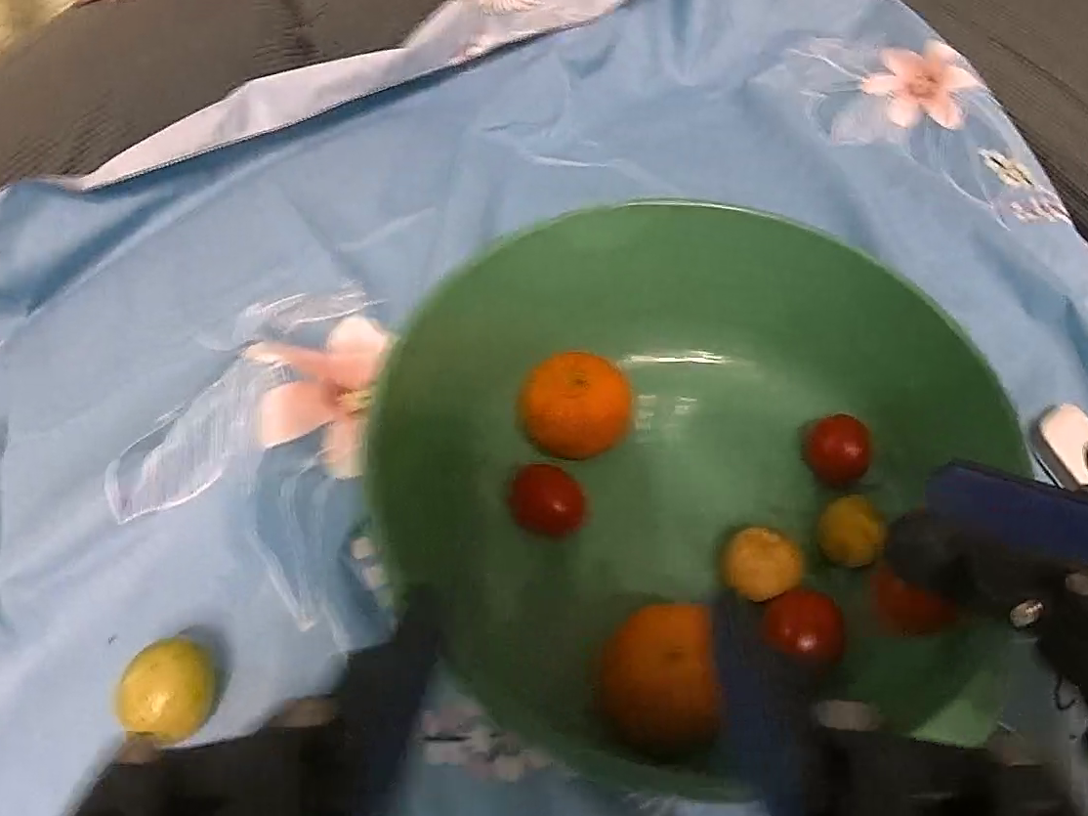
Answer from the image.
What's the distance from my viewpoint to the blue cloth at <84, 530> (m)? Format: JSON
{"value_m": 0.188}
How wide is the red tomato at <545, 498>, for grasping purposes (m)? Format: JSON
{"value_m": 0.028}
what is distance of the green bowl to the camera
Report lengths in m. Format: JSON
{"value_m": 0.251}
